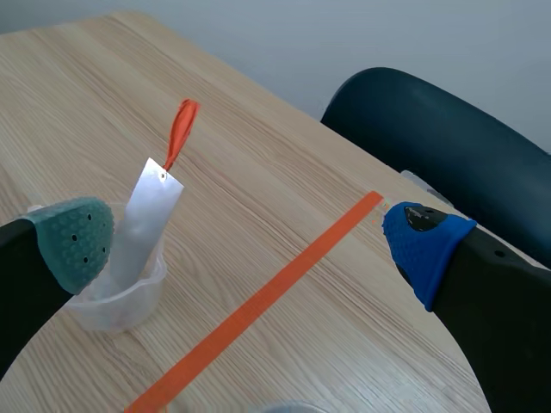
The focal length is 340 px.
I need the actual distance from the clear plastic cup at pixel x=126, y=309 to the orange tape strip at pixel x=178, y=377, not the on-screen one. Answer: roughly 0.076 meters
